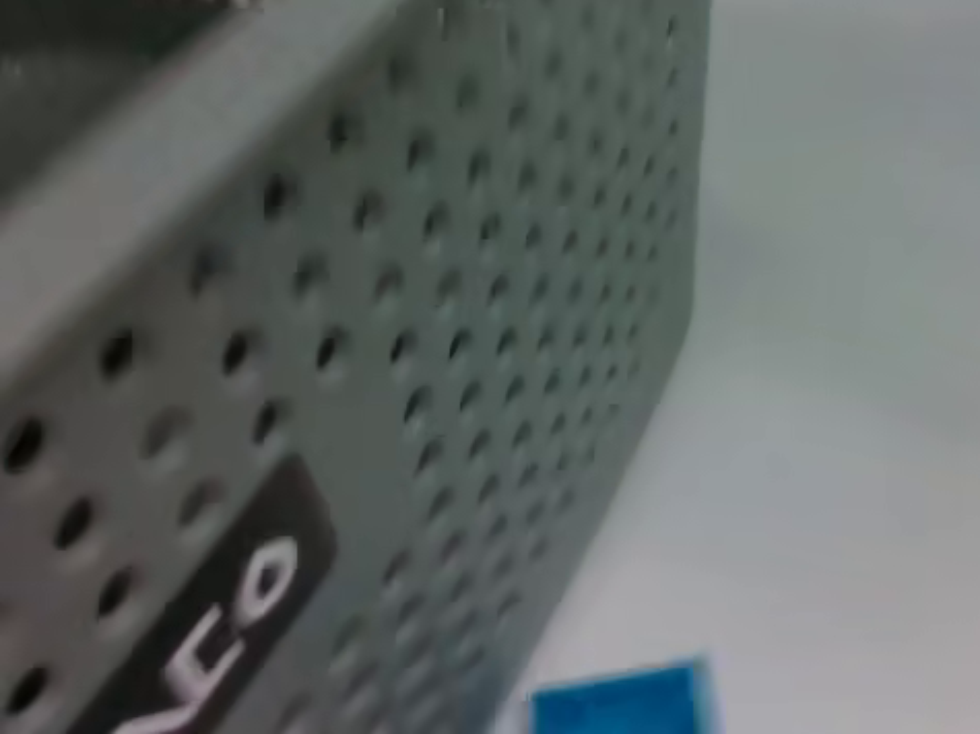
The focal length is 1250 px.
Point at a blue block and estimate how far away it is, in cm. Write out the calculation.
Position in the image: (622, 706)
Edges: (531, 694), (712, 694)
Span in pixels = 712 − 531 = 181 px
True span ≈ 3.3 cm
Distance = focal length × true span / span in pixels = 1250 × 3.3 / 181 = 22.8 cm
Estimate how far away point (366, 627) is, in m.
0.156
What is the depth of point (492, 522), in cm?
18.5
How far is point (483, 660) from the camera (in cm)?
19.9
